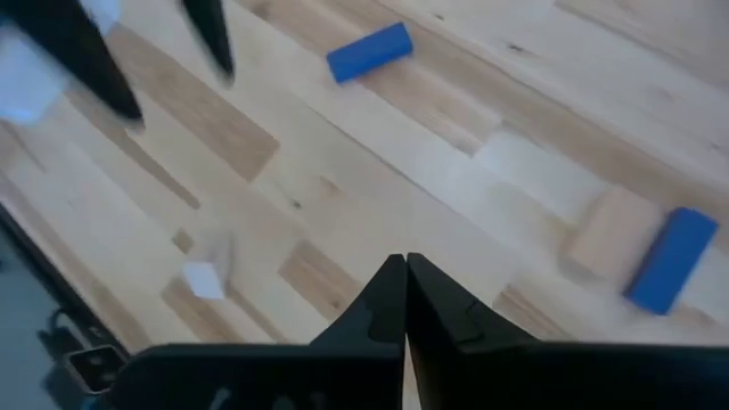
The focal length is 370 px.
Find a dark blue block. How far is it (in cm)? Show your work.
Location: (679, 245)
Opposite edges: (642, 308), (699, 212)
Size in the image = √((699 − 642)² + (308 − 212)²) = 112 px
True size ≈ 7.7 cm
Depth = focal length × true size / size in the image = 370 × 7.7 / 112 = 25.4 cm
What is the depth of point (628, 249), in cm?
26.9
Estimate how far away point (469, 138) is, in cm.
30.9
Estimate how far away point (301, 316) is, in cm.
30.5
